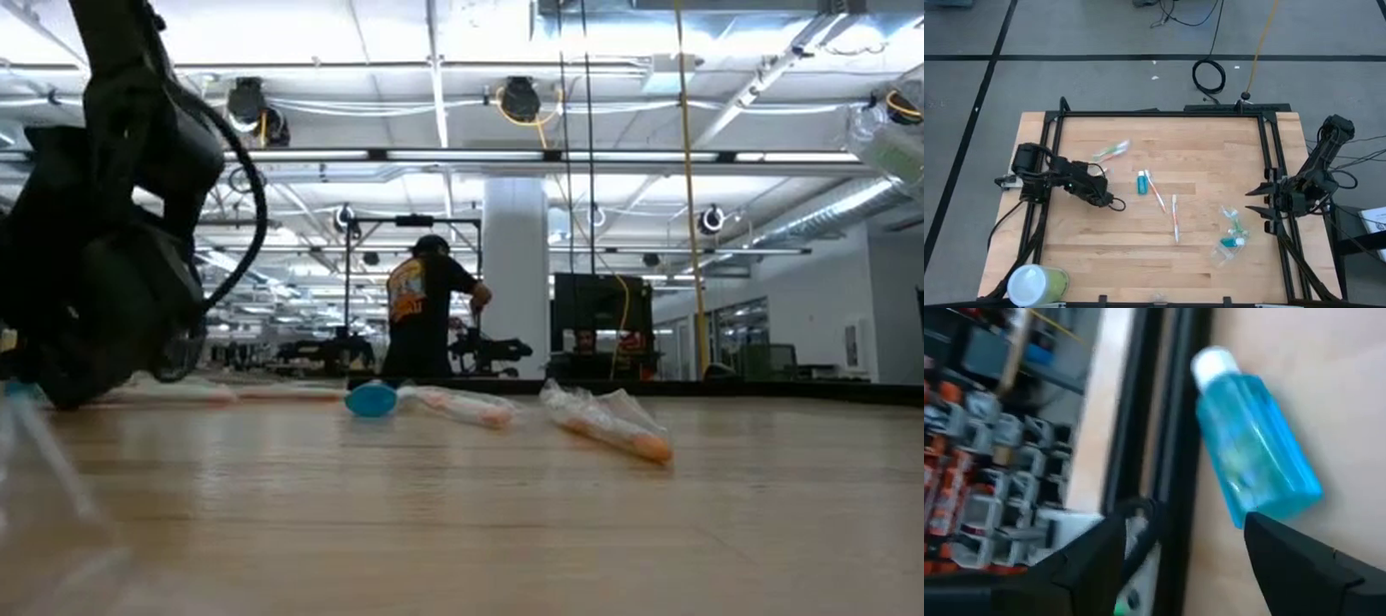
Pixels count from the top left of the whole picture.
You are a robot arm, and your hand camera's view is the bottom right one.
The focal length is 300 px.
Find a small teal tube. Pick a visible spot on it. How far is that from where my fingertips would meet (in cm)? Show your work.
Where the fingertips would meet: at (1183, 522), depth ≈ 11.0 cm
Small teal tube: at (1253, 447), depth ≈ 12.3 cm
Forward = object depth - fingertip depth = 12.3 - 11.0 = 1.3 cm
Right of the fingertips ≈ 3.0 cm
Down from the fingertips ≈ -2.8 cm
Total distance = √(forward² + right² + down²) = √(1.3² + 3.0² + (-2.8)²) = 4.3 cm
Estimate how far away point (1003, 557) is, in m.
1.555
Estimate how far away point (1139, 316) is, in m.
0.243
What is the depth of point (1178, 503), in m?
0.166
